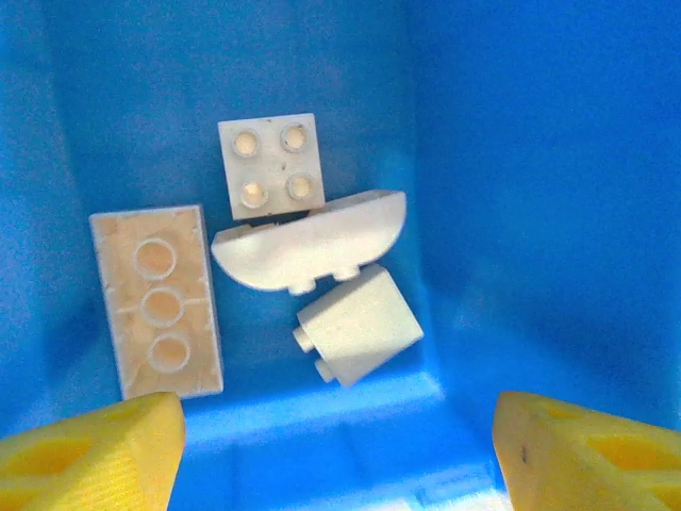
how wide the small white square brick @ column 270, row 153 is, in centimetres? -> 3.1 cm
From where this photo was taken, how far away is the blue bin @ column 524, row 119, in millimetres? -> 105 mm
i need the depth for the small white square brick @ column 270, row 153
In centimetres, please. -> 13.6 cm
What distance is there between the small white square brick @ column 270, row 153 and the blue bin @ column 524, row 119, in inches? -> 3.0 in
